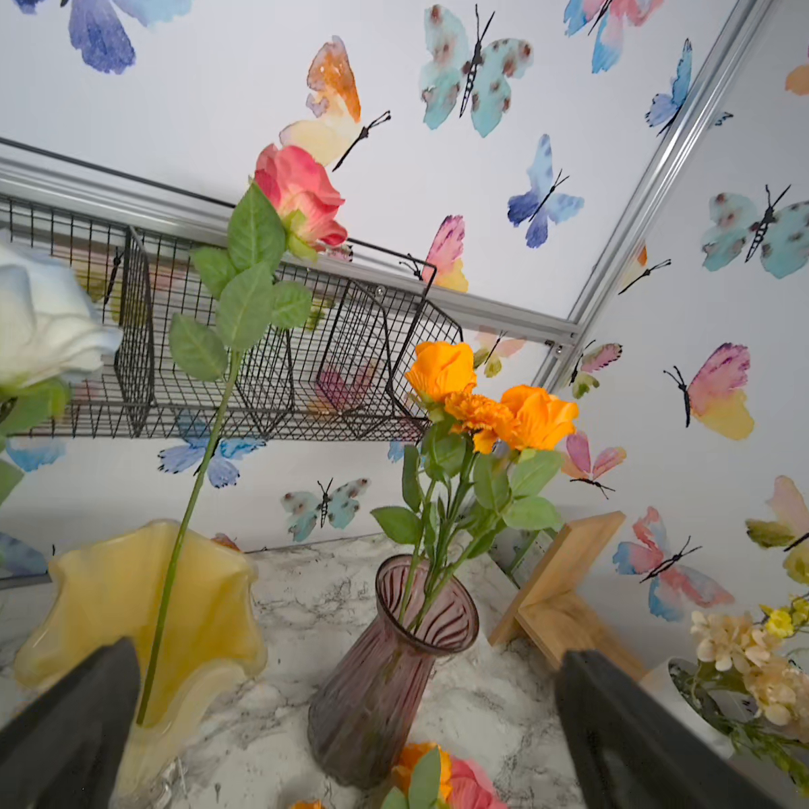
Gripper yanks the orange marigold near (485,419) sideways, camera view: which way does it go, right or left?
Answer: Left.
In top-left-origin pixel coordinates, is the y of the pink tulip near (292,181) minus the y of the orange marigold near (485,419) positive or negative?
Answer: Negative.
In standard image coordinates, where y grows downward, which of the pink tulip near (292,181) or the ribbed purple vase near (364,706) has the larger y value?
Answer: The ribbed purple vase.
Suppose wrapping paper unrolled sideways across the frame reached the orange marigold near (485,419) first and the pink tulip near (292,181) second. Which edge, right or left, did it start at?
Answer: Right.
